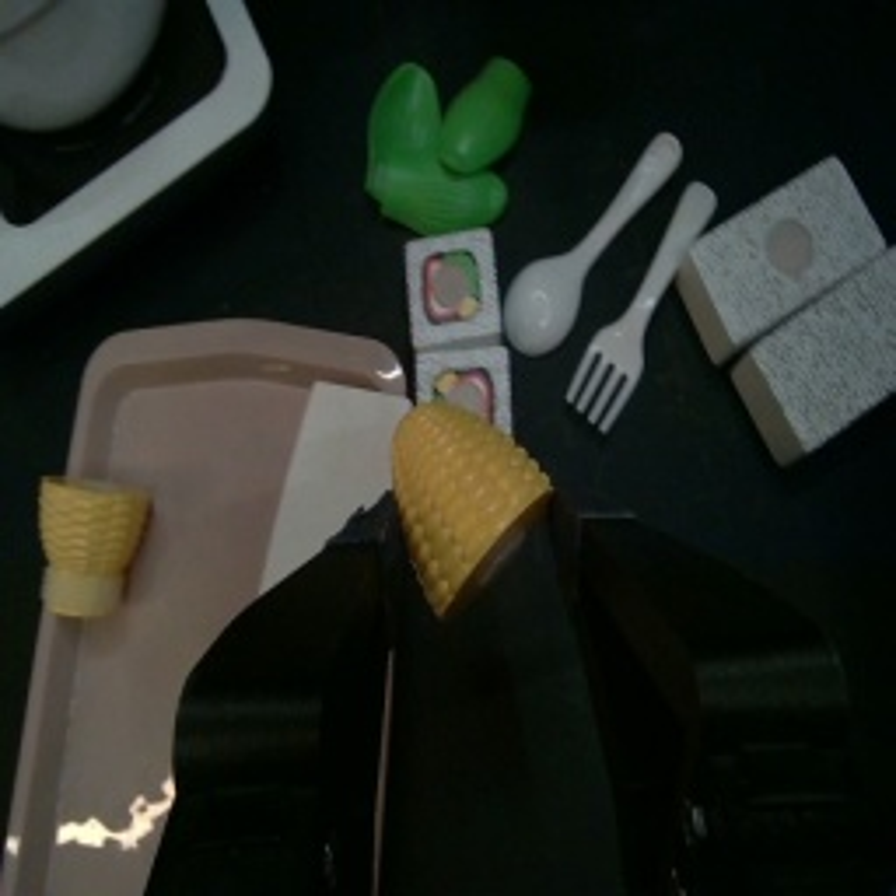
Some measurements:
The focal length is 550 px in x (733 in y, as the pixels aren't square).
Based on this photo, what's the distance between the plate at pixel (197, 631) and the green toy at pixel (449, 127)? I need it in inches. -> Around 7.6 in
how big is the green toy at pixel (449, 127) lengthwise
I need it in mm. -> Around 53 mm
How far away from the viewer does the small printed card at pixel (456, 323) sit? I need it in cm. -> Around 21.8 cm
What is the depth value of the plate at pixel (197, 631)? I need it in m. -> Around 0.225 m
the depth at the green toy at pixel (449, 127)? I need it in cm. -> Around 24.0 cm
